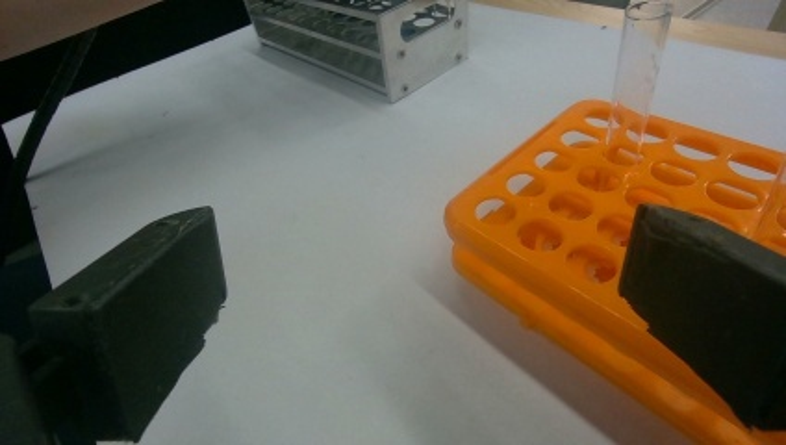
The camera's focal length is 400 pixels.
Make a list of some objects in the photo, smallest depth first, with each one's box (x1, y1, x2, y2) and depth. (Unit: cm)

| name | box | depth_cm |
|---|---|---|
| clear glass test tube | [606, 0, 673, 165] | 13.9 |
| clear glass test tube | [753, 156, 786, 254] | 14.7 |
| orange test tube rack | [445, 100, 786, 443] | 16.8 |
| metal test tube rack | [247, 0, 467, 102] | 32.1 |

